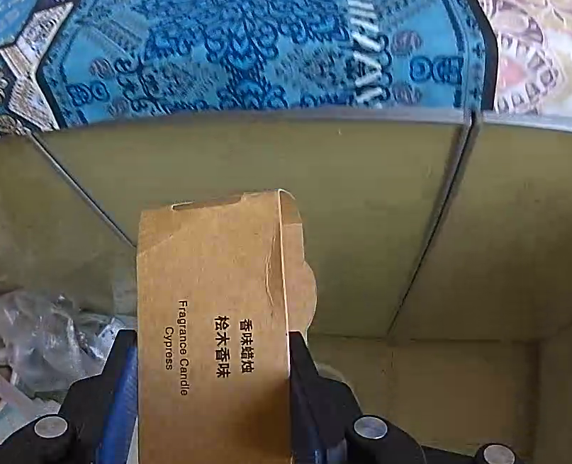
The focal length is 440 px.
<question>depth from camera for point (x=71, y=74)</question>
<answer>21.5 centimeters.</answer>
<question>what is distance of point (x=64, y=229) to the camera</question>
<answer>45.6 centimeters.</answer>
<question>what is distance between point (x=436, y=382) and point (x=549, y=343)</question>
<answer>22.3 centimeters.</answer>
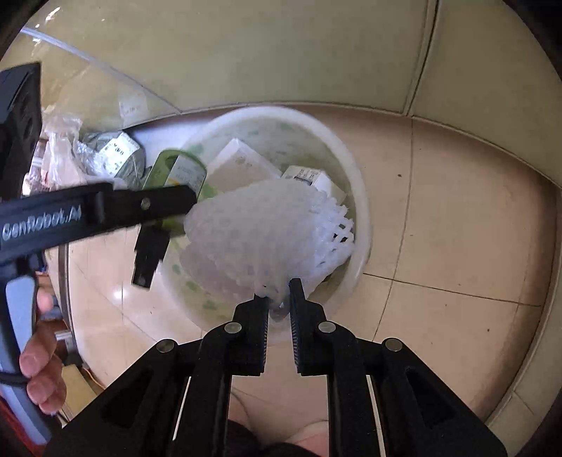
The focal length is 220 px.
<question>depth from camera for point (x=162, y=132)</question>
<answer>33.3 centimeters.</answer>
<question>what is distance of point (x=209, y=64) to the camera</question>
<answer>14.5 centimeters.</answer>
<question>what is distance between point (x=429, y=81) and point (x=162, y=132)</question>
<answer>40.5 centimeters.</answer>
